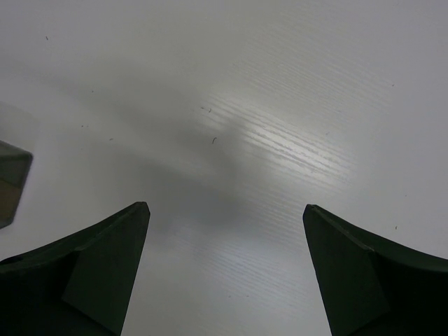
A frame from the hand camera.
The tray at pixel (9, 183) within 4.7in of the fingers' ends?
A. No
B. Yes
A

